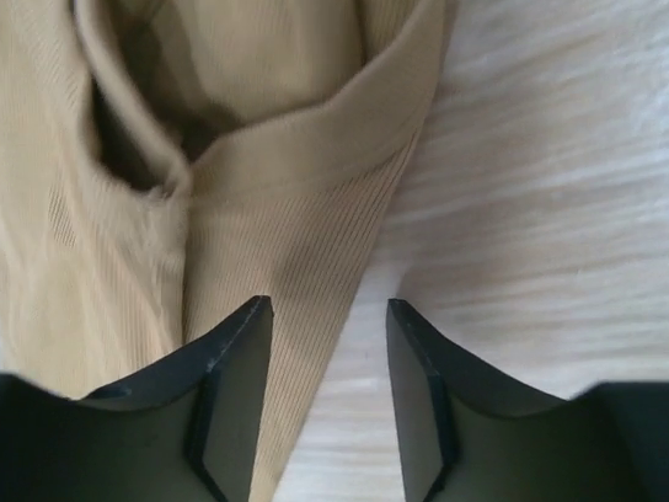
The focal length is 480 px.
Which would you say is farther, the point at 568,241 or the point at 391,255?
the point at 391,255

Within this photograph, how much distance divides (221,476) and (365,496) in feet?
0.431

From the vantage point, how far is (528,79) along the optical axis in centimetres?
11.2

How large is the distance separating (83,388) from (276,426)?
0.335 ft

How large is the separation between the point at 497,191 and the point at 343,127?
43mm

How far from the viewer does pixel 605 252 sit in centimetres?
12.1

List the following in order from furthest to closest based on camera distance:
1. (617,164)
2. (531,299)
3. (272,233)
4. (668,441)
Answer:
(272,233)
(531,299)
(617,164)
(668,441)

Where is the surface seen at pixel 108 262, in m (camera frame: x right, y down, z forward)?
(-0.072, 0.004, 0.153)

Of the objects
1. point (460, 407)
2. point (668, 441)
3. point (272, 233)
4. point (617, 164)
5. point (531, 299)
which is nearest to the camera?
point (668, 441)

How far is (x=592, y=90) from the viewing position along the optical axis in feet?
0.354

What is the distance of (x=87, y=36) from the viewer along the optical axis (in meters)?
0.123

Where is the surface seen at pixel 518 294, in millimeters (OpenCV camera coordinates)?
(52, 12, 135)

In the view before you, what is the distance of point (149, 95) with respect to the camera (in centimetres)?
14.1

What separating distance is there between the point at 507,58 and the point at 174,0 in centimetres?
9.2

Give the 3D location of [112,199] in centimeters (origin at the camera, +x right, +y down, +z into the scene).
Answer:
(-5.8, -1.3, 12.4)

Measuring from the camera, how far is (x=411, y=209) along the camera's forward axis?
13.7 centimetres

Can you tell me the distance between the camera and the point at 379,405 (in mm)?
171

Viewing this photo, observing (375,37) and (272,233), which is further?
(272,233)

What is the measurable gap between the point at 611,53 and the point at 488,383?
77 millimetres

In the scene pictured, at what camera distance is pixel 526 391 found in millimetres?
75

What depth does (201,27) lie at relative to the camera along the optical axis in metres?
0.134

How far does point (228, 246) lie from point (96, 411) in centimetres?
12.2

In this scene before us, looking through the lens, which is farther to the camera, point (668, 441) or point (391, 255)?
point (391, 255)
